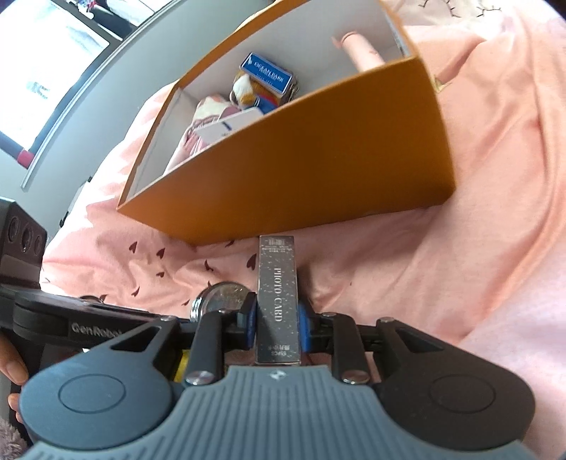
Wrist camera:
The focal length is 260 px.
Input: Which is the closer of the two, pixel <323, 179> or pixel <102, 358>?
Output: Pixel <102, 358> is closer.
Input: Does pixel <481, 260> lie beyond 5.9cm of the camera?
Output: Yes
Input: From the camera's point of view, which is nearer: pixel <439, 308> or pixel <157, 296>?
Output: Pixel <439, 308> is closest.
Input: Determine the distance from pixel <457, 288> to pixel <481, 260>. Round it.
Output: Roughly 2cm.
Input: If I'm looking through this camera, how far away is pixel <457, 288>? Round it.
Output: Estimated at 11cm.
